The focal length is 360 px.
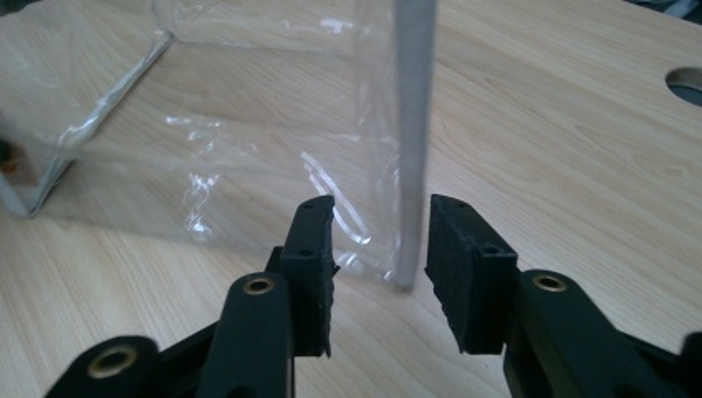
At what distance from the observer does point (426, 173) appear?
0.760 ft

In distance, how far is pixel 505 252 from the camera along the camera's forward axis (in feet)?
0.242

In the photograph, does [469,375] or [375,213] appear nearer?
[469,375]

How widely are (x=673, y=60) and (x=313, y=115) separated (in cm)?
29.0

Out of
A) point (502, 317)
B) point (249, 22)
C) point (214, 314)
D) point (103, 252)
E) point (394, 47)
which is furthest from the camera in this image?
point (249, 22)

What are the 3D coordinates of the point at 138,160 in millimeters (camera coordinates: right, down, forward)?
(-147, -27, 248)

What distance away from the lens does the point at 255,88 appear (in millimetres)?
288

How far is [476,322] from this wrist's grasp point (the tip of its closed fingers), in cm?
4.4

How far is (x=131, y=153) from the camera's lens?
0.253 metres

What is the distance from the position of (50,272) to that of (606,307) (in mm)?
299

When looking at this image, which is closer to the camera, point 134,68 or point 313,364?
point 313,364

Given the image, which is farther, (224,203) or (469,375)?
(224,203)

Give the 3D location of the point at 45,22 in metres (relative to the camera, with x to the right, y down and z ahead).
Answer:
(-0.312, -0.181, 0.367)

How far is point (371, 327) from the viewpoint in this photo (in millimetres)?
177

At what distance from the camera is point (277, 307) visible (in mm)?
65

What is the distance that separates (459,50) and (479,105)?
2.73 inches

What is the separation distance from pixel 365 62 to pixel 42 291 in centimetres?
26.7

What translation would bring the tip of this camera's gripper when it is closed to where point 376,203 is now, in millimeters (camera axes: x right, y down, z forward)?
(7, -4, 108)

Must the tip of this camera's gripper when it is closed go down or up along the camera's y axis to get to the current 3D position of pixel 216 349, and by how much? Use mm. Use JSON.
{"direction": "down", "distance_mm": 17}

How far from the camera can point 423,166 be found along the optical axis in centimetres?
23.4

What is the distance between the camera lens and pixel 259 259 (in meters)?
0.200

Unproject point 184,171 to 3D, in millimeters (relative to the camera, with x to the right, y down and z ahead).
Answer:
(-111, -18, 239)

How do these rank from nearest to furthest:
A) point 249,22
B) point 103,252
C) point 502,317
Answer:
point 502,317 < point 103,252 < point 249,22

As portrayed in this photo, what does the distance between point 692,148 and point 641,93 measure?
2.19 inches

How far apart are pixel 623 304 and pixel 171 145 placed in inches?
11.39

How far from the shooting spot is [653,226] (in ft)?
0.669

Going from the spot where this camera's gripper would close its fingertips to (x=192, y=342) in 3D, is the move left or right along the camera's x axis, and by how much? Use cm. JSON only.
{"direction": "left", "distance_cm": 3.8}
